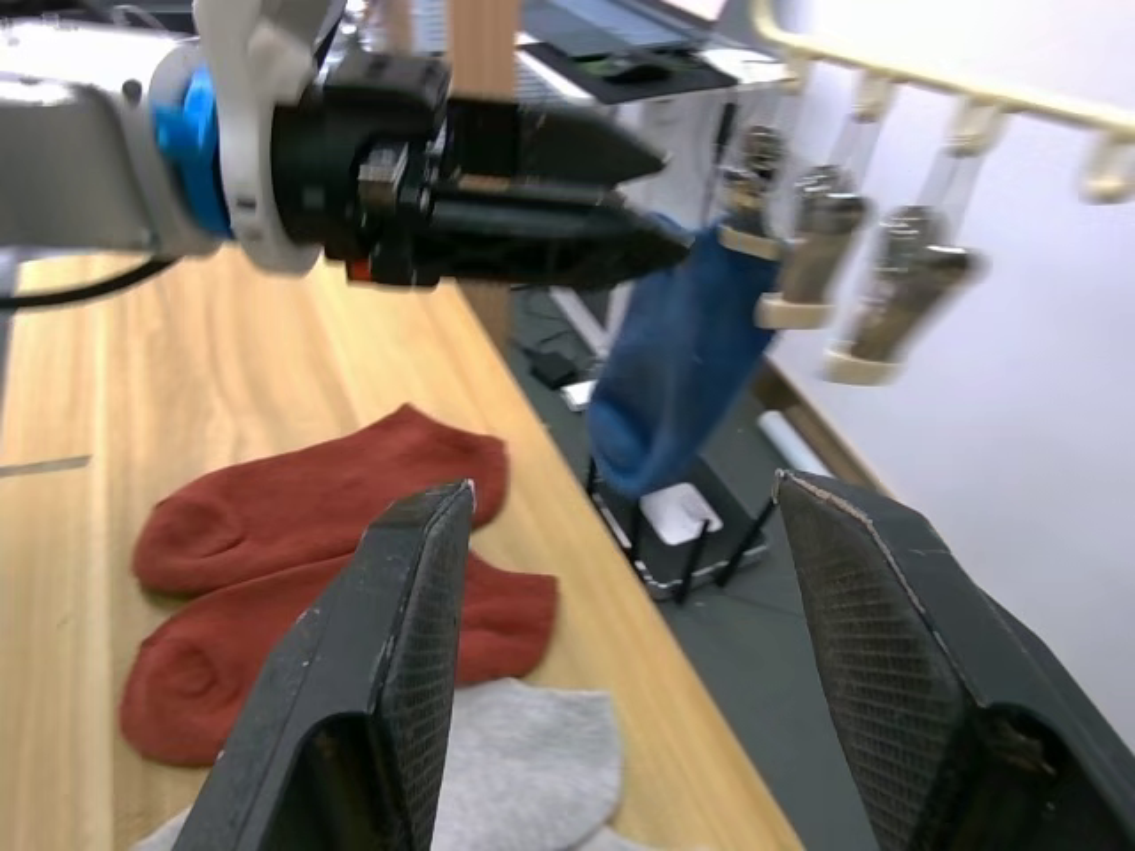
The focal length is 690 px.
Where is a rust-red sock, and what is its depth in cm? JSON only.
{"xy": [258, 518], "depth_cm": 35.6}
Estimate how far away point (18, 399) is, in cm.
41.1
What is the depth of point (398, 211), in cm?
18.6
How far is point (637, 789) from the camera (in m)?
0.285
